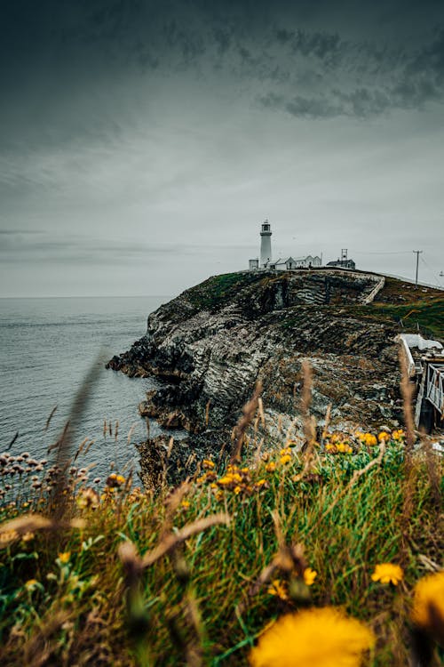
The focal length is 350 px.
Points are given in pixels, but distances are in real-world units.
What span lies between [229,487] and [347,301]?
51.0 meters

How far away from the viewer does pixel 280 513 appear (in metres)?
2.88

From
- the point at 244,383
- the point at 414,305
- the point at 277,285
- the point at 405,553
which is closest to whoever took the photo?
the point at 405,553

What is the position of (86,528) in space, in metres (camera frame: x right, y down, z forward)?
(-0.93, 1.35, 2.40)

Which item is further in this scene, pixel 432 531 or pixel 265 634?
pixel 432 531

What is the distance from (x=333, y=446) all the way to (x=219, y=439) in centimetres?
2088

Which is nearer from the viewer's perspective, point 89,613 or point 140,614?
point 140,614

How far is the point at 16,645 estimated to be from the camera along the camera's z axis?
1.64m

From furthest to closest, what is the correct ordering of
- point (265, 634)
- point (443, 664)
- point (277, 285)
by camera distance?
point (277, 285), point (265, 634), point (443, 664)

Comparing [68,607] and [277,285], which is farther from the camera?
[277,285]

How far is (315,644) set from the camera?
117cm

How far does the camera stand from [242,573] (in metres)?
2.24

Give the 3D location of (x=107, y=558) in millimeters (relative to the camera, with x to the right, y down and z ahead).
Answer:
(-723, 1410, 2188)

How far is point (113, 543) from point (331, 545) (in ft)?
4.71

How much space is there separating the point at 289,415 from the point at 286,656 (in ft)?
80.1

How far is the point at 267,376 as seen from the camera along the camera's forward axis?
3047cm

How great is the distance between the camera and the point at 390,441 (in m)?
4.27

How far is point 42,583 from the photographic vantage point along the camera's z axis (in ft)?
6.74

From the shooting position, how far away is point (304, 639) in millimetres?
1188

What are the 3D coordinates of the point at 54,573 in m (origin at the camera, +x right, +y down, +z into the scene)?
(-1.02, 1.46, 2.12)

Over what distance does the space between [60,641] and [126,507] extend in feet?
4.57

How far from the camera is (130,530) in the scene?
8.02 ft

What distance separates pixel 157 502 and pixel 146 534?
0.64 m
